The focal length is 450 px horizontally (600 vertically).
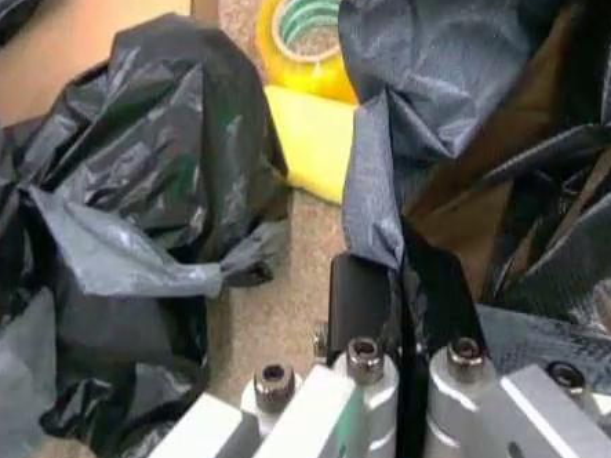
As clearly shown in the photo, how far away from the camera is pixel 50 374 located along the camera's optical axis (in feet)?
0.997

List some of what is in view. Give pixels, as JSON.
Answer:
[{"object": "garbage bag", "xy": [571, 182]}]

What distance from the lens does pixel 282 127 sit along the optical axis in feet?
1.359

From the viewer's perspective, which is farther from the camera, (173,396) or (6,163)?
(173,396)

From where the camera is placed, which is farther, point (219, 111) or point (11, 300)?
point (219, 111)

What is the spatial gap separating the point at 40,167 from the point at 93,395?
0.437ft

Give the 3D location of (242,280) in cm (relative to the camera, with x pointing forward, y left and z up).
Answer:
(33.0, 4.5, -2.8)

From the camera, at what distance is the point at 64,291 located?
11.49 inches

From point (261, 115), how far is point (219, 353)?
15.1 cm

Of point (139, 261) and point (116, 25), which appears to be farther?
point (116, 25)

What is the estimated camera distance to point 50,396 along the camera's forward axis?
0.316 m

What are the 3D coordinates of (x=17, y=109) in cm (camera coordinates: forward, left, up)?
(45.2, 27.3, 8.5)

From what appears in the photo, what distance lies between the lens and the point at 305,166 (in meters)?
0.401

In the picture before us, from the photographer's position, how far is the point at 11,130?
33.6 centimetres

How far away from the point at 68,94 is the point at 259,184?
0.136m

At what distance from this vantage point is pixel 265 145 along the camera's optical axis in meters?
0.361

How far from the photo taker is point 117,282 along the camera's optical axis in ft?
0.878

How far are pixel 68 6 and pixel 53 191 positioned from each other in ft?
0.885
